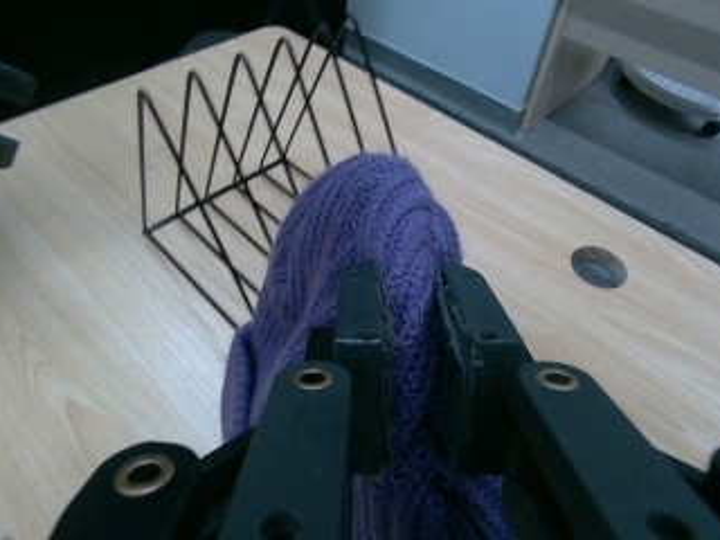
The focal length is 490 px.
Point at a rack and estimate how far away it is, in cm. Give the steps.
Location: (226, 174)
Edge pixels: (142, 226), (391, 128)
Size in the image = √((391 - 142)² + (226 - 128)²) = 268 px
True size ≈ 28.0 cm
Depth = focal length × true size / size in the image = 490 × 28.0 / 268 = 51.2 cm
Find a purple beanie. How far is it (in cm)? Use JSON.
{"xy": [401, 228], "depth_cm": 12.0}
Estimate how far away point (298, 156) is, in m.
0.509
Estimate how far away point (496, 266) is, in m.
0.425
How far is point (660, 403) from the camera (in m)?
0.348
